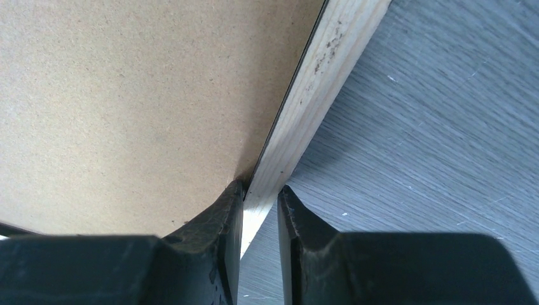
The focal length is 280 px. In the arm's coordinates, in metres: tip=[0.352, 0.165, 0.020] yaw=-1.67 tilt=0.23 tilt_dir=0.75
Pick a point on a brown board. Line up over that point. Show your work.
Brown board: pixel (145, 82)
Going straight down, the gripper lands at: (260, 189)
Offset right in the image ≈ -0.048 m
Offset up in the image ≈ 0.060 m
Image right, in the arm's axes = (cos(yaw), sin(yaw)) = (cos(-1.67), sin(-1.67)) = (-0.099, -0.995)
Image up, in the arm's axes = (-sin(yaw), cos(yaw)) = (0.995, -0.099)
Move = offset right · image right + offset up · image up = -0.048 · (-0.099, -0.995) + 0.060 · (0.995, -0.099) = (0.064, 0.042) m
Goal = tip + move = (0.352, 0.165) + (0.064, 0.042) = (0.416, 0.207) m
Distance to move = √(0.064² + 0.042²) = 0.077 m
Lined up before the move (within 0.02 m)? 0.077 ≥ 0.02, so no
